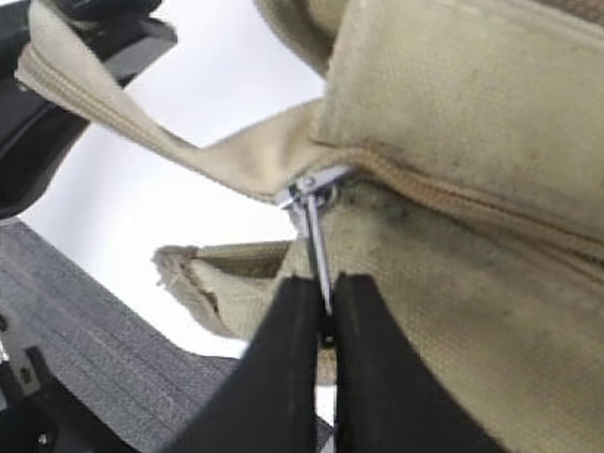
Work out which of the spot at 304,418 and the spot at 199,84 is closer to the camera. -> spot at 304,418
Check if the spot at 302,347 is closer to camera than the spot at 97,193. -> Yes
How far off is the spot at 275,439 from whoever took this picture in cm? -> 7.6
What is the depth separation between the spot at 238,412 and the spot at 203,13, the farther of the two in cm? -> 35.0
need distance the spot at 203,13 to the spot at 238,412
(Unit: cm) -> 38.4
